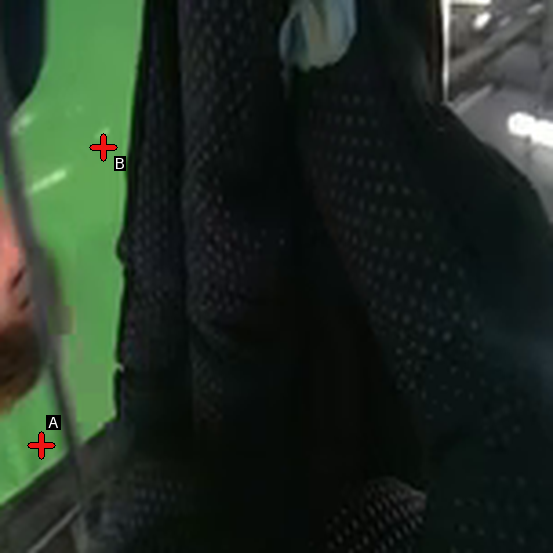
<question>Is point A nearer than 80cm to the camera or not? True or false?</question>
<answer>false</answer>
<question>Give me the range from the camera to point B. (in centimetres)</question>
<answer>around 136cm</answer>
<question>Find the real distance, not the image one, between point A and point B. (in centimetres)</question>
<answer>around 66cm</answer>
